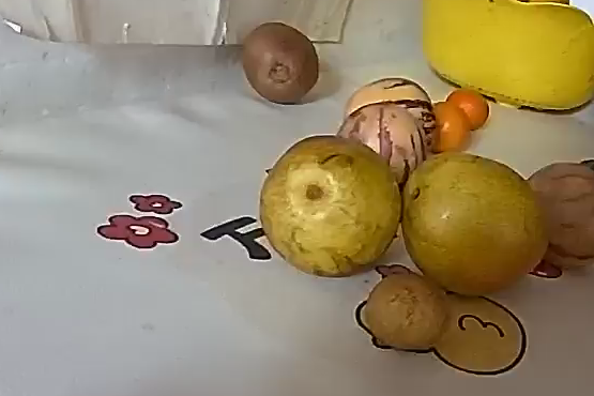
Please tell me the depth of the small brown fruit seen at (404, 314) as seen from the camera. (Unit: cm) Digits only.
25.6
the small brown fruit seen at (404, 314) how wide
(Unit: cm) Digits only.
2.7
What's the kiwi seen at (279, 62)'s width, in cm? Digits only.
5.6
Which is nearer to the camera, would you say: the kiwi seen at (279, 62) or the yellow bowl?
kiwi
